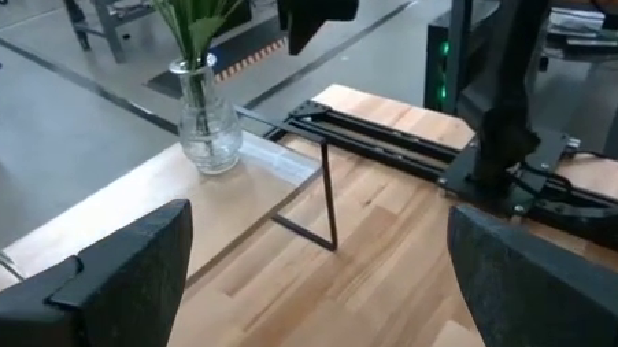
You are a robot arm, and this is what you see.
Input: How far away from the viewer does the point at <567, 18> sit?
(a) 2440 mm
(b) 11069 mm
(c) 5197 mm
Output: a
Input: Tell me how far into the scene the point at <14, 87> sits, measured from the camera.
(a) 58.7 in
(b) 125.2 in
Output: b
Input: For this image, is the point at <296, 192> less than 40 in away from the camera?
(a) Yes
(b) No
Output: a
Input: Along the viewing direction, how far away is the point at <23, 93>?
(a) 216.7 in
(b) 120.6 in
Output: b
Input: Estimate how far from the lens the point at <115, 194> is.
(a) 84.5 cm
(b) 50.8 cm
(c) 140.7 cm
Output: b
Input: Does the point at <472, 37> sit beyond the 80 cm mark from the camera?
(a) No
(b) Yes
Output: b
